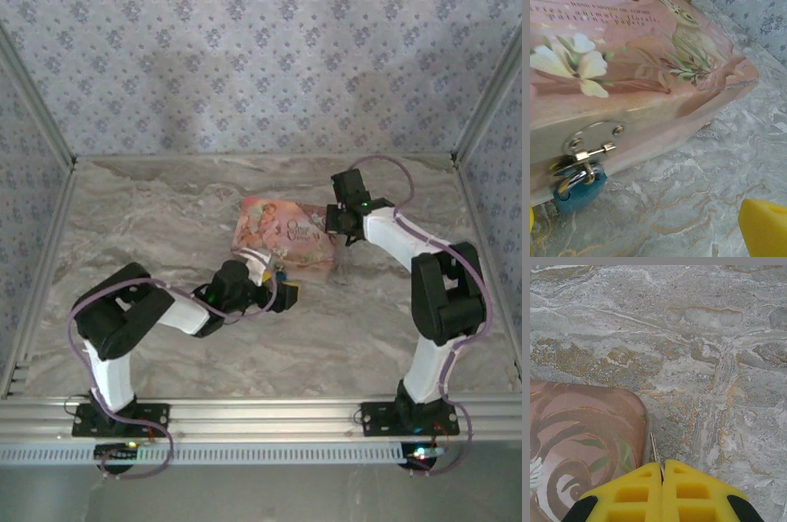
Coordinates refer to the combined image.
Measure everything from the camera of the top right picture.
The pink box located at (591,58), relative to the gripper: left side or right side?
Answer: Left, judging by the image.
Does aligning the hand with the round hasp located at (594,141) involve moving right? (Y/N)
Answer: N.
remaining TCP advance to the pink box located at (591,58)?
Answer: The pink box located at (591,58): 1 cm.
